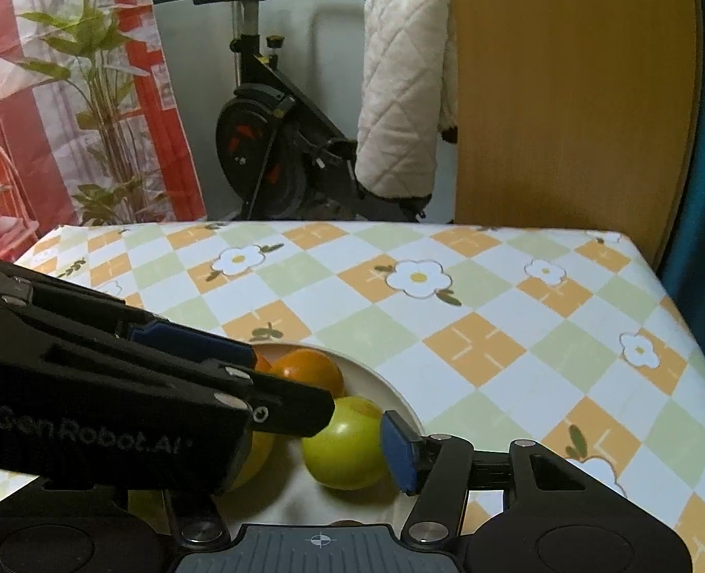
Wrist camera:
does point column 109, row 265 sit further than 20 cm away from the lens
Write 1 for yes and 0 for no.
1
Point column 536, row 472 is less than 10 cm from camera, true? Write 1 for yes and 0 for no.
1
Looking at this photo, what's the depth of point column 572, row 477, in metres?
0.066 m
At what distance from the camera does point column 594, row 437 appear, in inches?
7.4 in
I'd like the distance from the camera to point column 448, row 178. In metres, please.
1.035 m
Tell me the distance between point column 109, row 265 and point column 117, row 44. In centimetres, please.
79.7 cm
